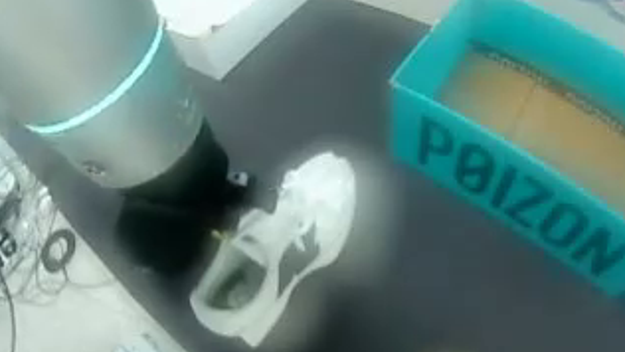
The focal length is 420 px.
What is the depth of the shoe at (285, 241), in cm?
53.6
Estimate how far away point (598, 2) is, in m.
1.577
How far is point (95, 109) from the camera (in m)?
0.185
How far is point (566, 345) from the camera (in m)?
0.432
